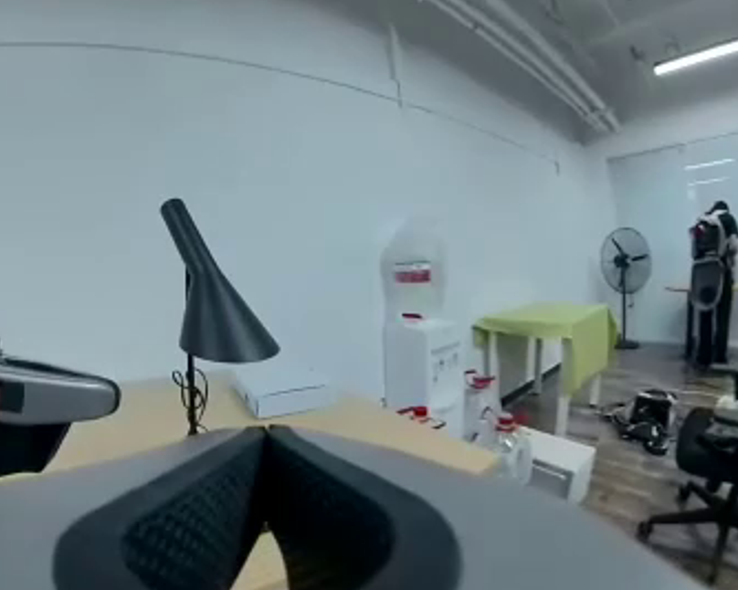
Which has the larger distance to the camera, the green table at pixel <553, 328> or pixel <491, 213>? In terms of distance to the camera, between the green table at pixel <553, 328> and pixel <491, 213> the larger belongs to pixel <491, 213>.
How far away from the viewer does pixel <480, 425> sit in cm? The estimated depth of pixel <480, 425> from the camera is 144 centimeters.
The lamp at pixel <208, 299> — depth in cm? The distance from the camera to the lamp at pixel <208, 299> is 43 centimeters.
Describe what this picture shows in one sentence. A gripper is in front of a light wooden desk with a black lamp and a white box on it, in a room with a water dispenser, a table with a green cloth, a standing fan and an office chair.
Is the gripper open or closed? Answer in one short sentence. The gripper looks closed, with its finger tips together.
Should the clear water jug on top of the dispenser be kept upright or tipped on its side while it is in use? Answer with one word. Upright
